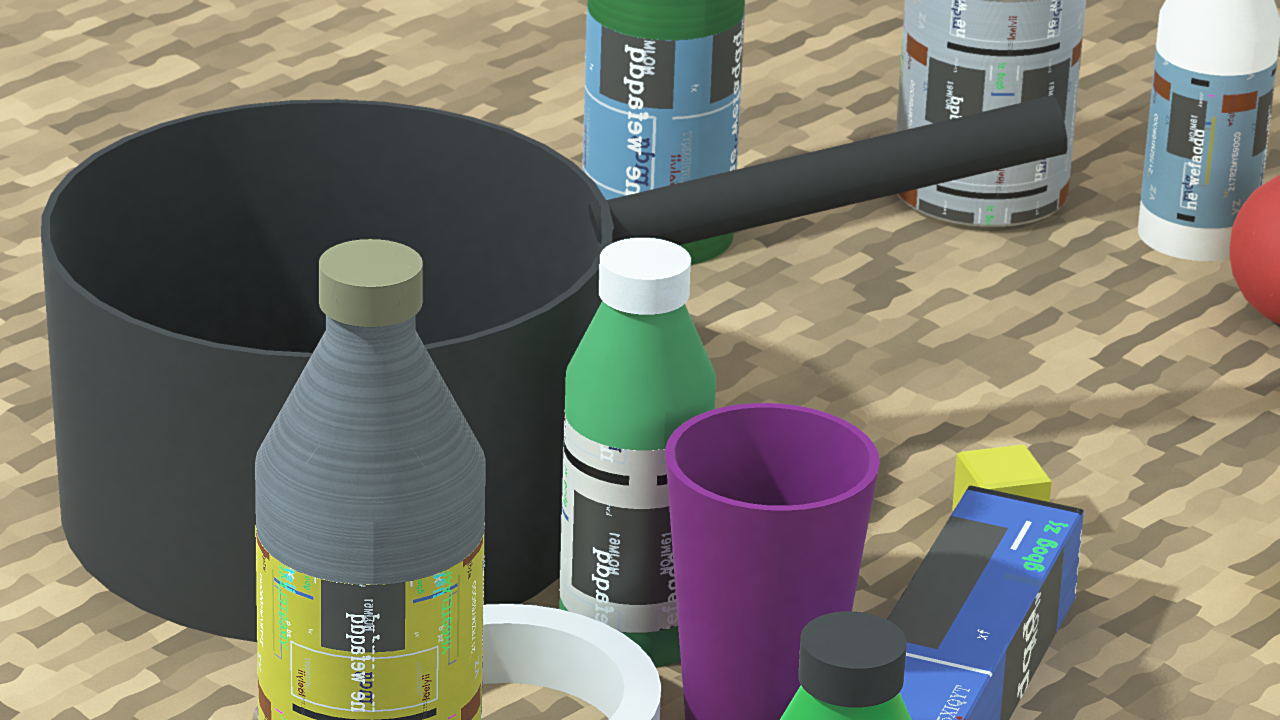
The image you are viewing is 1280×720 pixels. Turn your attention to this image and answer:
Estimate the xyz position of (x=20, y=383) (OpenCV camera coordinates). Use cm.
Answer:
(-23.6, 0.9, 157.0)

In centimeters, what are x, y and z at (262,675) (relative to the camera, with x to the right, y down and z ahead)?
(-11.4, 9.5, 124.6)

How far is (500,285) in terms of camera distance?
1.541 m

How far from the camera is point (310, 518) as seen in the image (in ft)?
3.931

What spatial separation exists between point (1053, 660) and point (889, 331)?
24.1 cm

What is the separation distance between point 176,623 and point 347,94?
0.436m

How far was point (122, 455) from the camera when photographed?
1.406 m

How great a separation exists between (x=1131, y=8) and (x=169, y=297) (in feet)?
1.872

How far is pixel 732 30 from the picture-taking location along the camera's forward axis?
1.636m

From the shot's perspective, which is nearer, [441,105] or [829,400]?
[829,400]

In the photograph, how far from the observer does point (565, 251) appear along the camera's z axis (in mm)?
1504

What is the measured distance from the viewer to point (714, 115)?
1647 mm

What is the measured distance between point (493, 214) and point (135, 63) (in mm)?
351

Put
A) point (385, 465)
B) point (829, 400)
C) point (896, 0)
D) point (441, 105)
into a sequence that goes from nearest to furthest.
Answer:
1. point (385, 465)
2. point (829, 400)
3. point (441, 105)
4. point (896, 0)

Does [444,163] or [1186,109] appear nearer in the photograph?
[444,163]

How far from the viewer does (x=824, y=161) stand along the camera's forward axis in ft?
4.818

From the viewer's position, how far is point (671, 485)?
4.353 ft
